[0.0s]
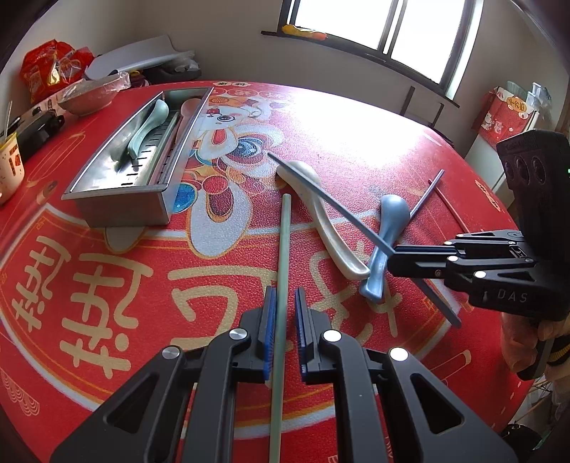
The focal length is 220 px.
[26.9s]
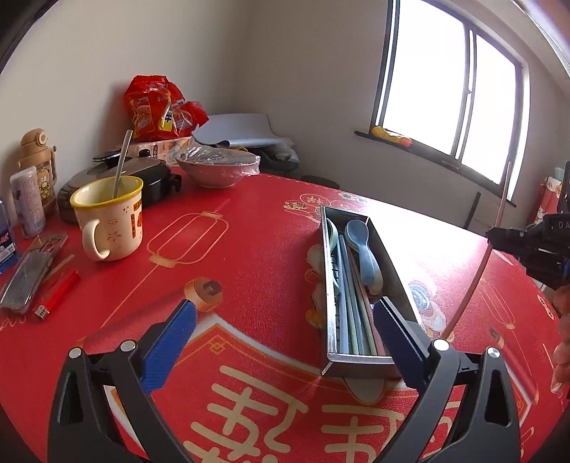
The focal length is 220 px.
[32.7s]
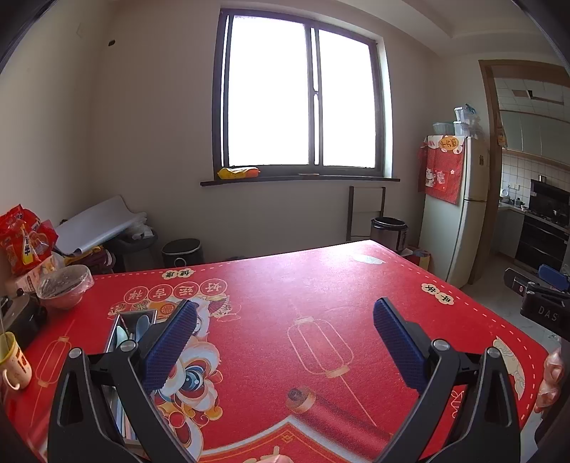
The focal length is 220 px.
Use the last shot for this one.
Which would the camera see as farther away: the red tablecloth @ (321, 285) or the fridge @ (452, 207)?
fridge
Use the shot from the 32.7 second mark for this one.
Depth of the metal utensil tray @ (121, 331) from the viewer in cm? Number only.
30.1
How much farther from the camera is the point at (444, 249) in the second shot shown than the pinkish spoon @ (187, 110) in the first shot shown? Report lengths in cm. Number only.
14.0
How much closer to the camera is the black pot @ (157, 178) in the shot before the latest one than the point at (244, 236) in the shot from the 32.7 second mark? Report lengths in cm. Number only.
104.4
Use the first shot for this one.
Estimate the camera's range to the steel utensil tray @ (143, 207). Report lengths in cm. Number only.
13.0
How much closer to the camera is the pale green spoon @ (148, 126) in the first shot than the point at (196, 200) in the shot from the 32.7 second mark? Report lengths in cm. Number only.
101.9
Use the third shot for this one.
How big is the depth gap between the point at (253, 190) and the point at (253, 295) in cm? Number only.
83.5
